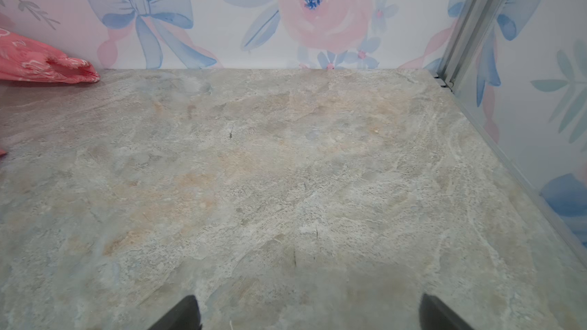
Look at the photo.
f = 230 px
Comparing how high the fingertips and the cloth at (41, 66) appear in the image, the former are lower.
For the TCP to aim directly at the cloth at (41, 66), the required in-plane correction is 31 centimetres to the left and 7 centimetres up.
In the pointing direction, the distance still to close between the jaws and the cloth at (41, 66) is 24 centimetres.
